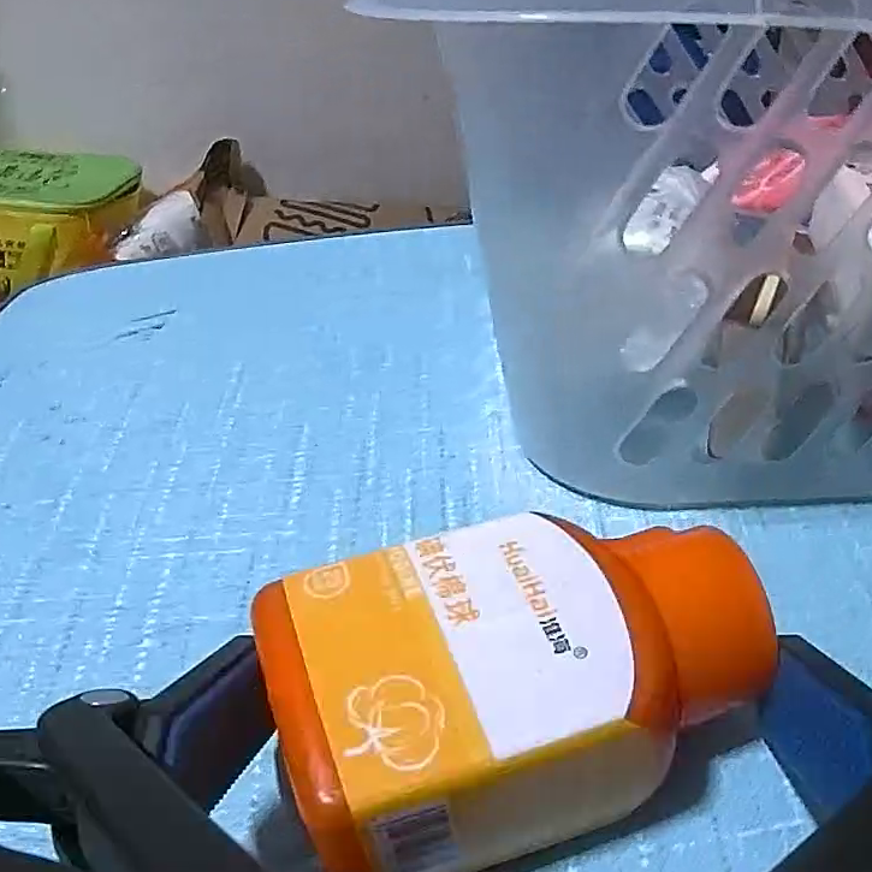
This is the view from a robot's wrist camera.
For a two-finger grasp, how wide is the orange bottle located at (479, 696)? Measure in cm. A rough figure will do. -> 5 cm
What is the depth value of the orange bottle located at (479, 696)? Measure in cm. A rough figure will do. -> 12 cm
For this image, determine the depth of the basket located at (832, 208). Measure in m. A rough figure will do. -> 0.15 m
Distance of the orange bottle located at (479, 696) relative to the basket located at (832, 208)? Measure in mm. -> 107 mm
